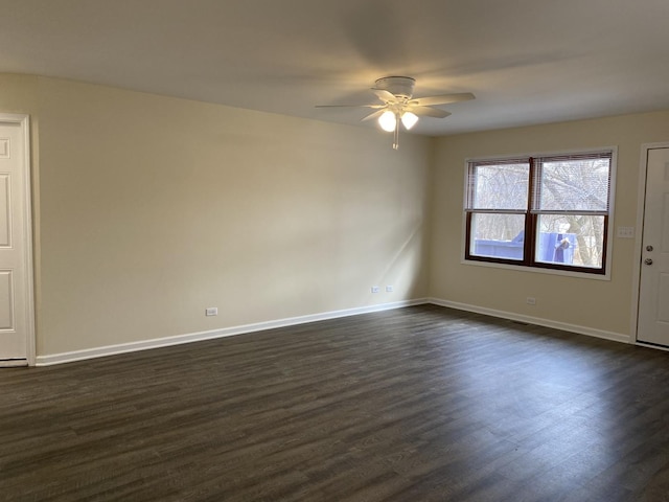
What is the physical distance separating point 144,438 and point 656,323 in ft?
16.8

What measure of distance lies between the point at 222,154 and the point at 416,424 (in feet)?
11.2

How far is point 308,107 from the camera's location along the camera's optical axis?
17.2 feet

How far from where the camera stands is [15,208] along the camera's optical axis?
4230 mm

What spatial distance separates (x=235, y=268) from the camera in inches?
214

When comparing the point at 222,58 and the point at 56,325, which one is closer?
the point at 222,58

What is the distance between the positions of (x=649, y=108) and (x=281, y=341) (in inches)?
177

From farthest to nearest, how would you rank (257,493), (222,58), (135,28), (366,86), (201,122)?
(201,122) → (366,86) → (222,58) → (135,28) → (257,493)

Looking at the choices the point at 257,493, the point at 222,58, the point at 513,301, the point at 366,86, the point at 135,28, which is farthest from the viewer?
the point at 513,301

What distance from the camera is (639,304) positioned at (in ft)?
17.5

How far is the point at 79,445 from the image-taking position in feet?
9.56

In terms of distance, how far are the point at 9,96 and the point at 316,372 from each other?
11.4ft

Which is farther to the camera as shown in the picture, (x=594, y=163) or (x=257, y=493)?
(x=594, y=163)

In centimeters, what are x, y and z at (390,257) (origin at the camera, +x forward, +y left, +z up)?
(697, -80, -10)

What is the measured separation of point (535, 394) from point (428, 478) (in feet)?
5.38

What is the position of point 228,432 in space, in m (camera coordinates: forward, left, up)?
(3.11, 0.67, -1.15)

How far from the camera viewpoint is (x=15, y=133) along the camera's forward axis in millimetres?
4176

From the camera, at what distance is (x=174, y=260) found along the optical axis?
4980 millimetres

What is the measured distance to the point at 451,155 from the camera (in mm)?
7156

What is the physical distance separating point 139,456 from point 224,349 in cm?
210

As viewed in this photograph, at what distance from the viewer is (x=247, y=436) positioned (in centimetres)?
305

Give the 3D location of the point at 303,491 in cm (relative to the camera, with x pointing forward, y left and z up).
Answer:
(247, 16, -122)

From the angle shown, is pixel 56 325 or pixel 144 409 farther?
pixel 56 325
